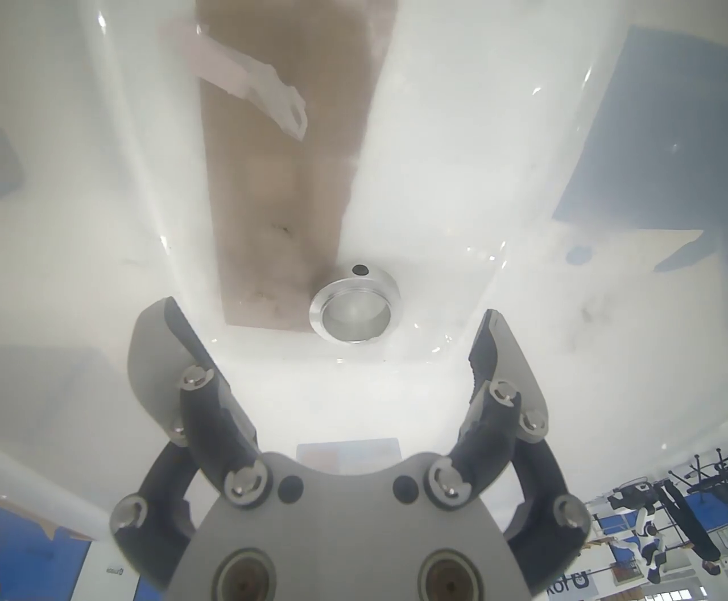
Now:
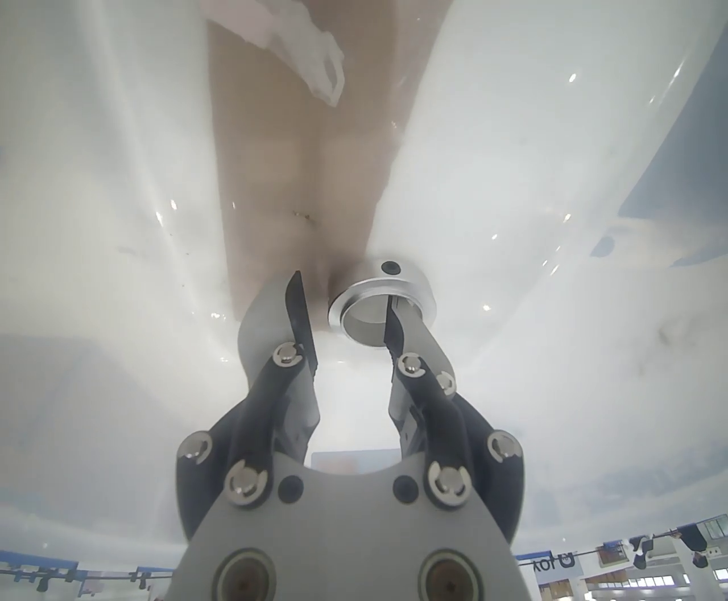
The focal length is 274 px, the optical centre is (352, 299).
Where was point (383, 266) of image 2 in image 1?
[353, 269]
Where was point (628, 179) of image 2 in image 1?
[552, 186]
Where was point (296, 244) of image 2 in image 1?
[277, 252]
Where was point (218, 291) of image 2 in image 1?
[211, 296]
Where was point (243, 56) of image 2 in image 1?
[228, 103]
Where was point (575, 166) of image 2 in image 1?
[503, 179]
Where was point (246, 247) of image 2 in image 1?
[234, 256]
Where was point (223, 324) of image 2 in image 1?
[216, 327]
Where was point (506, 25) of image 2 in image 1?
[431, 73]
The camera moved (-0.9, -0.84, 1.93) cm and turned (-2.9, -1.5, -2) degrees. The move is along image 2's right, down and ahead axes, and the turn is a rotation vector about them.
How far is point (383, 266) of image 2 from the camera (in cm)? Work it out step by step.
In image 1: (353, 269)
Lens distortion: small
With the camera's turn undone = (353, 269) rotated by (2.9, 1.5, 2) degrees = (362, 255)
Shift in x = 362 - 383 = -21 px
Pixels from centre = 362 - 352 = 10 px
Depth = (focal length · move right - pixels from centre · move ahead) / shift = (274 · (-0.9) - 10 · 1.93) / (-21) = (-246.6 - 19.3) / (-21) = -265.9 / (-21) = 12.7 cm
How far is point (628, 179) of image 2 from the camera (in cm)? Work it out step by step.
In image 1: (552, 186)
Lens distortion: too large to triangulate
Estimated depth ≈ 9.5 cm
